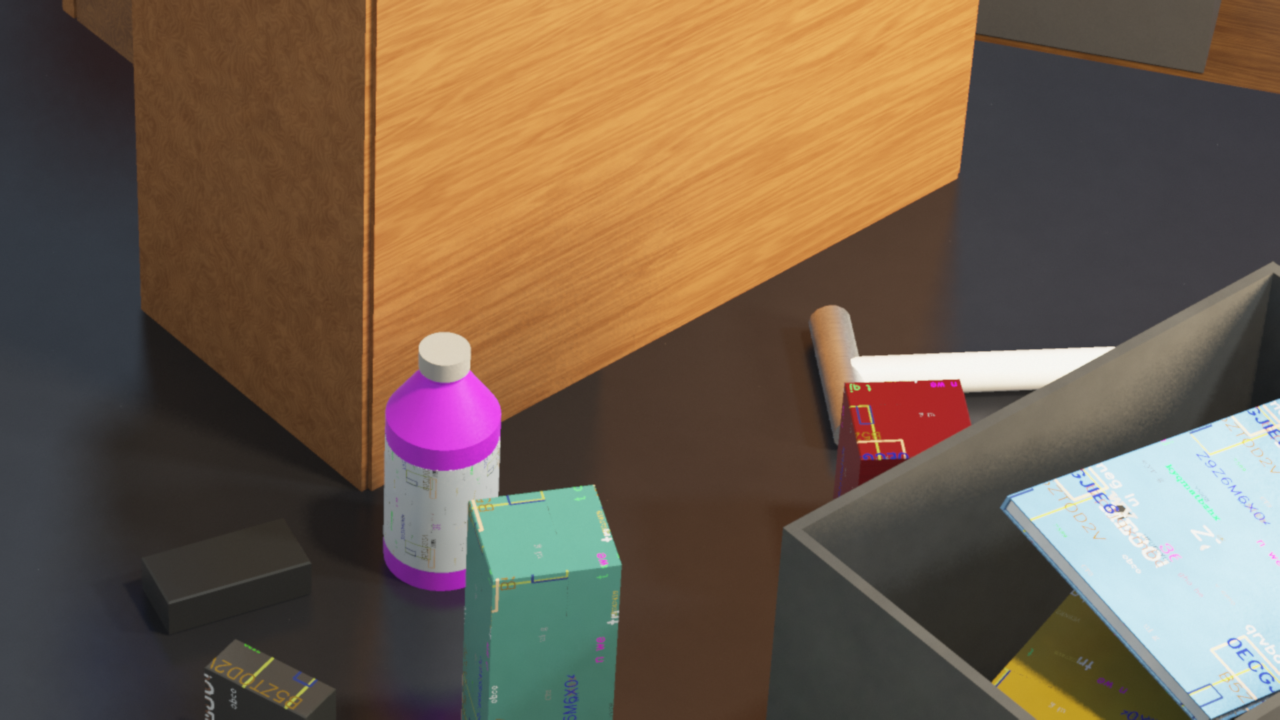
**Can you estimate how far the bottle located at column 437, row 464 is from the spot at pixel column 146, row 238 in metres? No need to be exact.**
0.3

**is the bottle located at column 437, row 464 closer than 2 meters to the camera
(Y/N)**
N

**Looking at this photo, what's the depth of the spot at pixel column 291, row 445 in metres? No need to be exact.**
2.9

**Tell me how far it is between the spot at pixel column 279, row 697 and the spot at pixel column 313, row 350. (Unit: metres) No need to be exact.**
0.3

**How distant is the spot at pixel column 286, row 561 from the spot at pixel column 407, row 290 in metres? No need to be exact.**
0.2

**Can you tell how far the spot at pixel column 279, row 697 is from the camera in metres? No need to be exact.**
2.6

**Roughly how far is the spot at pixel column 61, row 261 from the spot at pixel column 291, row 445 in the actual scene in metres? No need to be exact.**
0.2

